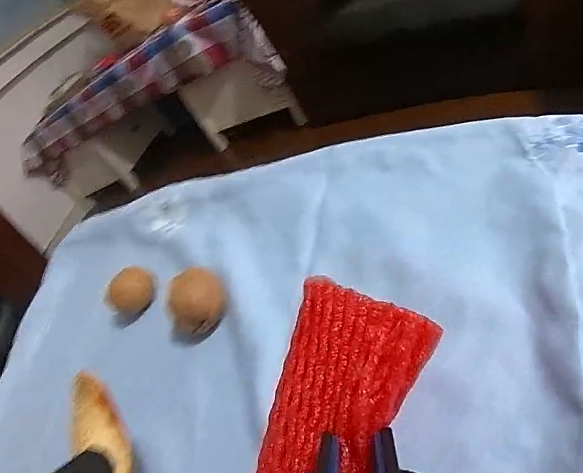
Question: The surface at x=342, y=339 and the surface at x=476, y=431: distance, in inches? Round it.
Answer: ~3 in

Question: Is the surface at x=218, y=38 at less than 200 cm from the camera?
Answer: yep

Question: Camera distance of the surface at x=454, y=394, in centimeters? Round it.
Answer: Around 16 cm.

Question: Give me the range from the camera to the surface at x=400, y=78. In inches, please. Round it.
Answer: Maybe 47 in.

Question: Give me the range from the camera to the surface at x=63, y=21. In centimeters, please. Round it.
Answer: Approximately 195 cm.

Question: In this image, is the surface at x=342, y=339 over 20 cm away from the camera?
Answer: nope

